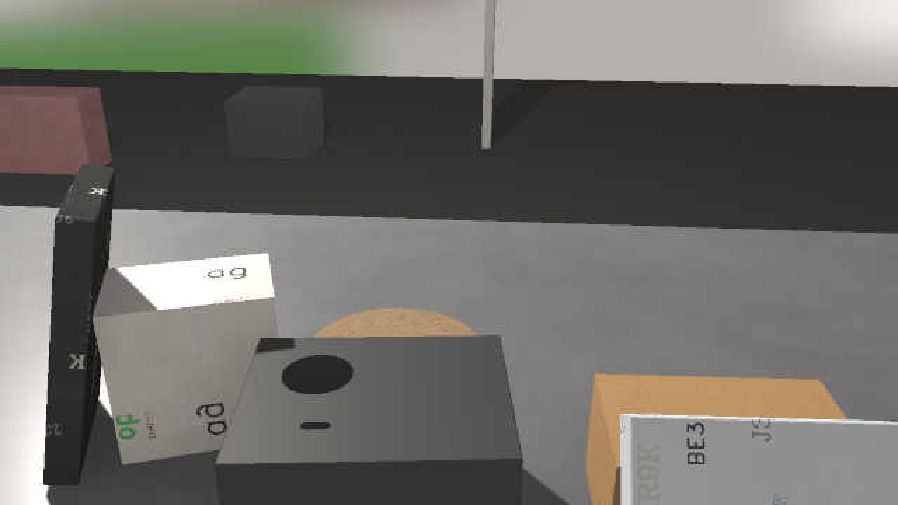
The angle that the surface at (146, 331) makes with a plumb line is 0°.
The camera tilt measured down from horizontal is 24°.
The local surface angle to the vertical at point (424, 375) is 90°.
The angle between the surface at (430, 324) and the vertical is 90°.
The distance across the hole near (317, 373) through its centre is 27 millimetres.
